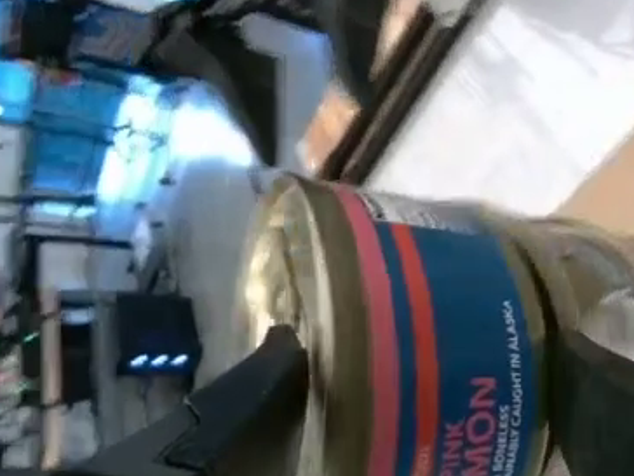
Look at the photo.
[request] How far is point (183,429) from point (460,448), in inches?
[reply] 2.0 inches
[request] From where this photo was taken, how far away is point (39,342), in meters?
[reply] 3.665 meters
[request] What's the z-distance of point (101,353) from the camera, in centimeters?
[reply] 373.4 centimeters
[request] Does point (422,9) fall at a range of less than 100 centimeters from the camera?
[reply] Yes
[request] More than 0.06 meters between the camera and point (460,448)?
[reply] Yes
